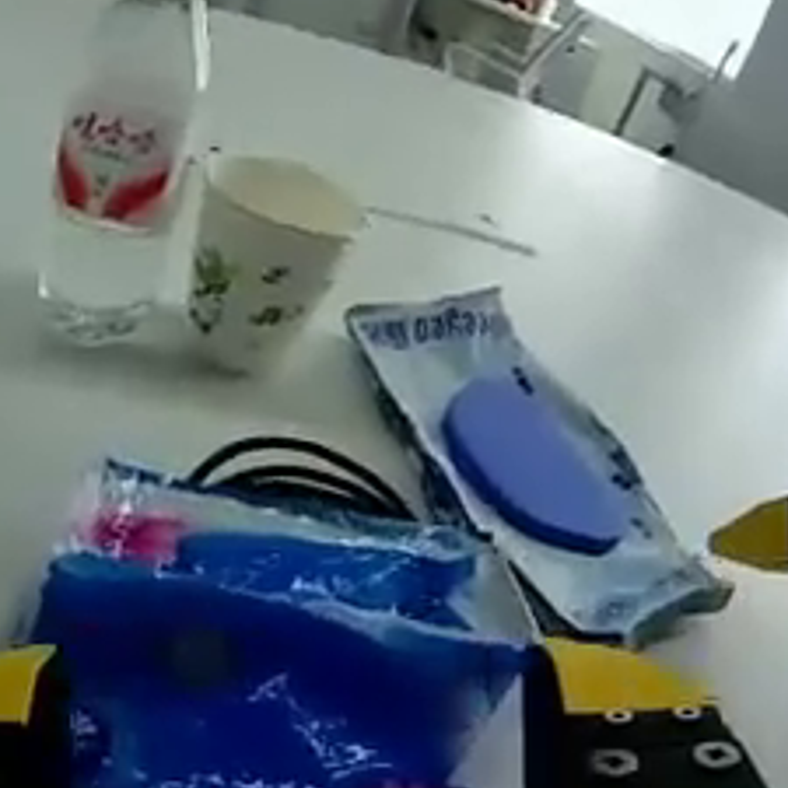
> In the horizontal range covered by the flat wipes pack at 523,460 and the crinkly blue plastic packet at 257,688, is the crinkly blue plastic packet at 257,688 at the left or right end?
left
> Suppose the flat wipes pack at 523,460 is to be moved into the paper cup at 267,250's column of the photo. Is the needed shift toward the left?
yes
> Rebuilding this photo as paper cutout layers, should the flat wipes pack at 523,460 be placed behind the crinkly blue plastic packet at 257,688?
yes
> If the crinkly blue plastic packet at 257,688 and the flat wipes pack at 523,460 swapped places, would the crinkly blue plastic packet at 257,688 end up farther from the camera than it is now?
yes
